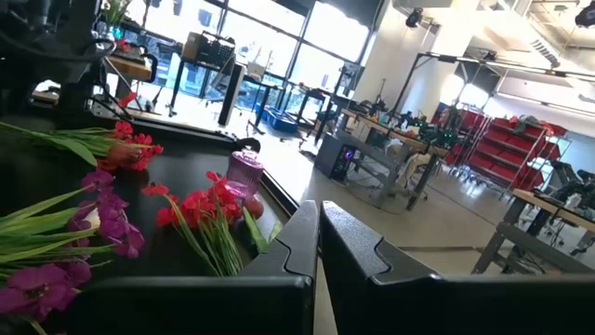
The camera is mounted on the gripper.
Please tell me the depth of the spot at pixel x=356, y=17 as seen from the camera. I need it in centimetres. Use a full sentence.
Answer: Looking through the camera, the spot at pixel x=356, y=17 is about 470.6cm away.
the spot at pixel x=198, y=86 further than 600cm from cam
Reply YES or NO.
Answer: NO
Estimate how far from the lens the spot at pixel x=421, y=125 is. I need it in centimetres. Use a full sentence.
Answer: The range from the camera to the spot at pixel x=421, y=125 is 340.8cm.
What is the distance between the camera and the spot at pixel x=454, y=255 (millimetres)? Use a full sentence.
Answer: From where the picture was taken, the spot at pixel x=454, y=255 is about 2779mm away.
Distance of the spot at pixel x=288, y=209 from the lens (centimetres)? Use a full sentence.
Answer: The spot at pixel x=288, y=209 appears at a camera distance of 55.8cm.
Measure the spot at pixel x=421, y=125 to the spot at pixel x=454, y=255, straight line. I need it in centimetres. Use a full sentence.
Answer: The spot at pixel x=454, y=255 lies at a distance from the spot at pixel x=421, y=125 of about 143.5cm.
